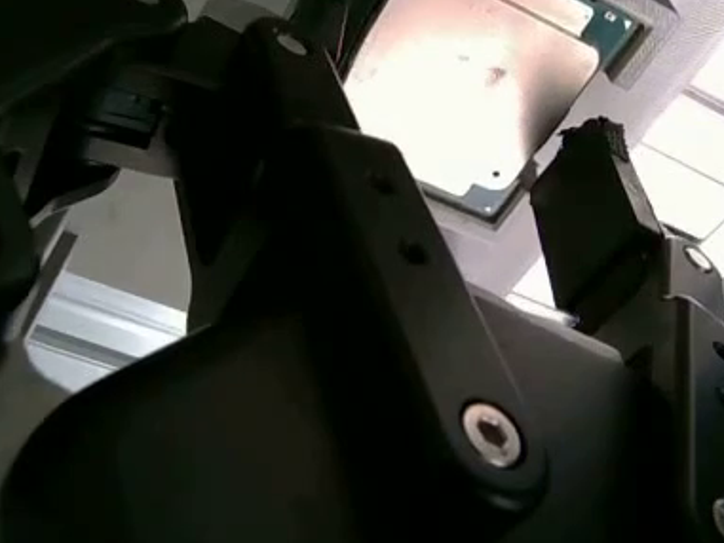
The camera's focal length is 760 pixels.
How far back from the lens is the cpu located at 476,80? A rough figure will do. The depth is 14 cm.
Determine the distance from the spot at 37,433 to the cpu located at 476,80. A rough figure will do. It's about 10 cm.
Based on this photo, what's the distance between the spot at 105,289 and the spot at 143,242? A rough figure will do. Estimated: 3 cm.
